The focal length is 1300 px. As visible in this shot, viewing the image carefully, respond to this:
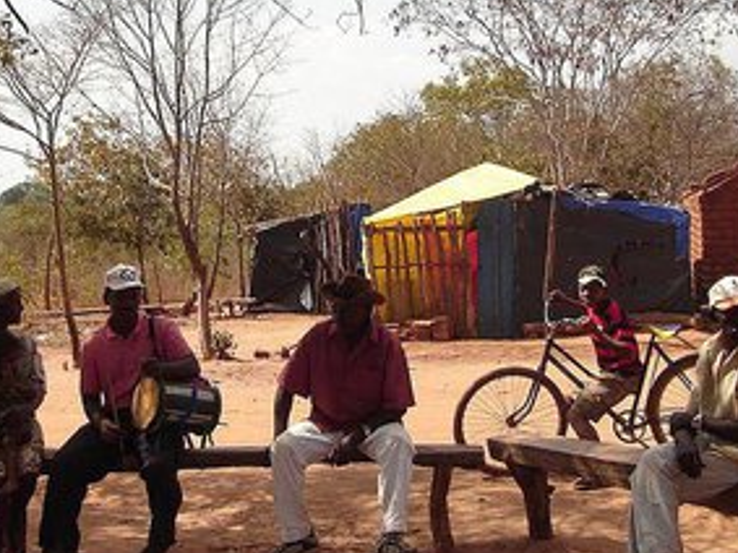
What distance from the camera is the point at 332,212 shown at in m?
25.3

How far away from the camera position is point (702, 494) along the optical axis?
517 centimetres

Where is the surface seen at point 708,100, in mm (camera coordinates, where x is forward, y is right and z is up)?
(38157, 9763, 5069)

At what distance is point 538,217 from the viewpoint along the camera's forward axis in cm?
2072

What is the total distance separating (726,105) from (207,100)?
24.3m

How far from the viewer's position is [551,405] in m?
9.42

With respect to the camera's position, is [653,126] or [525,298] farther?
[653,126]

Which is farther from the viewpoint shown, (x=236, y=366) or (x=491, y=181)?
(x=491, y=181)

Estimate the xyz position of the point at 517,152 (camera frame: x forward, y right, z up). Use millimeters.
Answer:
(37972, 4284, 3573)

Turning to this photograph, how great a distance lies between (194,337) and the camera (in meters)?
21.5

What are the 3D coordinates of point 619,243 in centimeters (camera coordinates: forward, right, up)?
(2084, 396, 51)

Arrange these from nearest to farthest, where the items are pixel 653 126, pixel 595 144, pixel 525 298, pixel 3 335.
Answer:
pixel 3 335 → pixel 525 298 → pixel 595 144 → pixel 653 126

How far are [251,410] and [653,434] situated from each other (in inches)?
180

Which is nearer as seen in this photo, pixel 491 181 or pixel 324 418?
pixel 324 418

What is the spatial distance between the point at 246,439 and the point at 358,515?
3228 millimetres

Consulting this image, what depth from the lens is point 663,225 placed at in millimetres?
20767

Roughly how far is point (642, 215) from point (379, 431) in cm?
1522

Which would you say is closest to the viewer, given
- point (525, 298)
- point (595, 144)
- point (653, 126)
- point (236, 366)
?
point (236, 366)

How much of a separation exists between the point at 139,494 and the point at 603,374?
10.4 feet

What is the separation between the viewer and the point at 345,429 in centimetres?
643

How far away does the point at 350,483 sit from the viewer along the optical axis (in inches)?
331

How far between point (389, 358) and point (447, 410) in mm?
5850

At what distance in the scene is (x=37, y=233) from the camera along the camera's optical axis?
38711 mm
